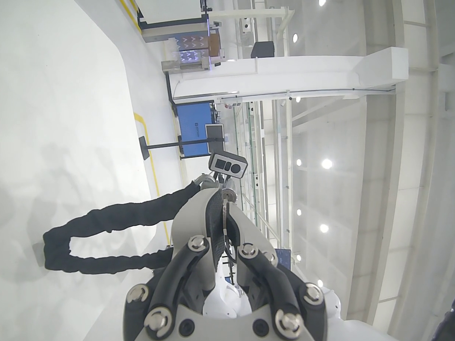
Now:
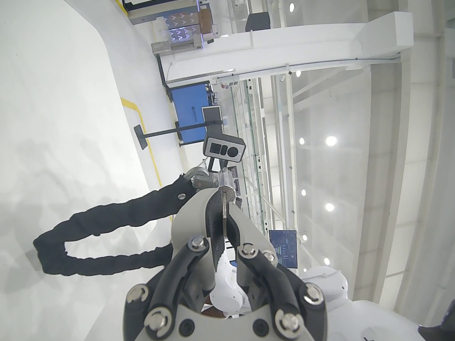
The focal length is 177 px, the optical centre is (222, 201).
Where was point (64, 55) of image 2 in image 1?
[88, 70]
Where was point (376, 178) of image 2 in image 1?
[369, 203]
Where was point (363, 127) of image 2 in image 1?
[358, 153]
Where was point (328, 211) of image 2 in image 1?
[322, 233]
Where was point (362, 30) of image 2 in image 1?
[359, 63]
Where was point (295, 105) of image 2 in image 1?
[294, 128]
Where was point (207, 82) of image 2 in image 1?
[212, 101]
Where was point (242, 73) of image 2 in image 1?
[245, 95]
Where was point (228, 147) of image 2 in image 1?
[232, 163]
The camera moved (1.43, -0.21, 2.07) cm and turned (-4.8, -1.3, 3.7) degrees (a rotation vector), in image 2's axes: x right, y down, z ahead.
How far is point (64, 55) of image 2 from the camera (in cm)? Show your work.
Match in image 1: (88, 70)
Lens distortion: too large to triangulate
Depth ~ 31.3 cm
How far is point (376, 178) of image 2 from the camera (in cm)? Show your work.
Match in image 1: (369, 203)
Lens distortion: too large to triangulate
Depth ~ 338.2 cm
